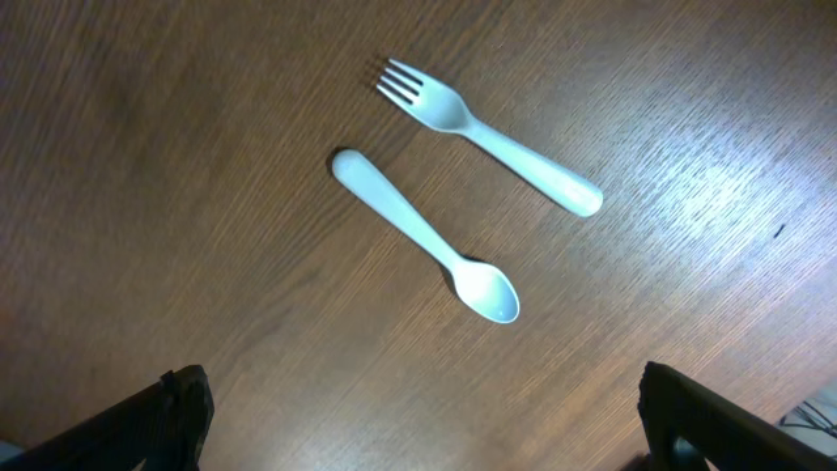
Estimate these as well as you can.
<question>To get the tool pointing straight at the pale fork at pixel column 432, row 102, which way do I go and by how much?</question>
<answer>right 9 mm, up 38 mm</answer>
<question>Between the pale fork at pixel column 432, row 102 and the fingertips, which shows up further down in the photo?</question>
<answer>the fingertips</answer>
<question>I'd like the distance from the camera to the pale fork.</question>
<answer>251 mm</answer>
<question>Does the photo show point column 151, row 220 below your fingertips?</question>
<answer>no</answer>
